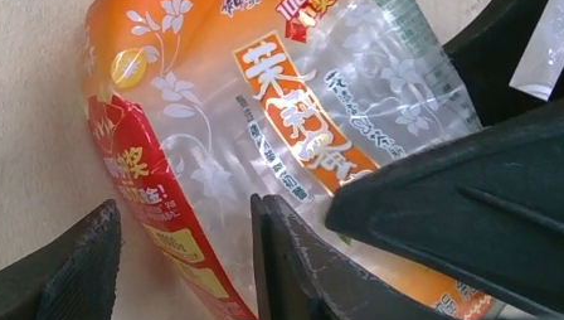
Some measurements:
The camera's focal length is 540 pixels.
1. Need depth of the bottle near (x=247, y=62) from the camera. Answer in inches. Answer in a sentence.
From the lens, the bottle near (x=247, y=62) is about 5.7 inches away.
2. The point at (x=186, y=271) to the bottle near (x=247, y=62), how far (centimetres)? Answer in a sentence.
The direct distance between the point at (x=186, y=271) and the bottle near (x=247, y=62) works out to 6.0 centimetres.
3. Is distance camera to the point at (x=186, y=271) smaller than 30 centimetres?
yep
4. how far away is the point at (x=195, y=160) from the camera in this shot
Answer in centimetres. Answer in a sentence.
The camera is separated from the point at (x=195, y=160) by 13.8 centimetres.
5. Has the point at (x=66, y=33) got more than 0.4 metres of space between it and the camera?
nope
